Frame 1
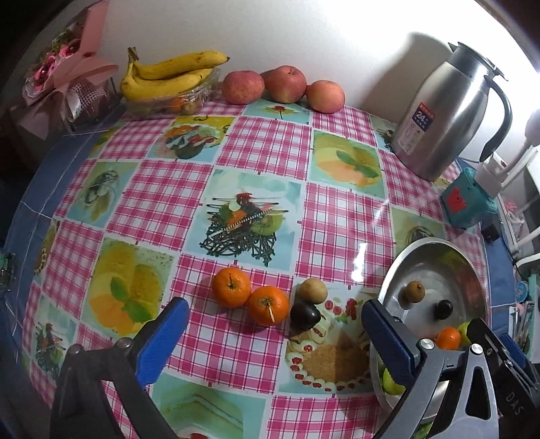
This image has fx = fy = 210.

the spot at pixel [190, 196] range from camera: 24 centimeters.
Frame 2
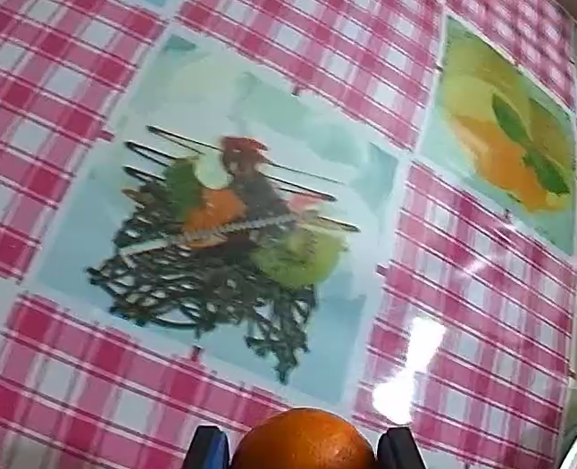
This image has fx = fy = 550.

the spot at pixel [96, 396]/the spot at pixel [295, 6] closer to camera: The spot at pixel [96, 396].
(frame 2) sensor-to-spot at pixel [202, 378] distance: 17 centimeters.
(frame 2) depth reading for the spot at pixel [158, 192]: 19 centimeters.
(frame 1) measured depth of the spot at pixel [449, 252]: 21 centimeters.
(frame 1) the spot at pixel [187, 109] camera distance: 30 centimeters.
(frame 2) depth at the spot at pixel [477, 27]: 31 centimeters.
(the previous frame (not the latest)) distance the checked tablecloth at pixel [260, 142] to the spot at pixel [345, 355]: 29 centimeters.
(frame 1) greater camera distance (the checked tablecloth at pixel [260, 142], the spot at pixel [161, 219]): The checked tablecloth at pixel [260, 142].
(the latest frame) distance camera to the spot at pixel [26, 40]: 19 centimeters.
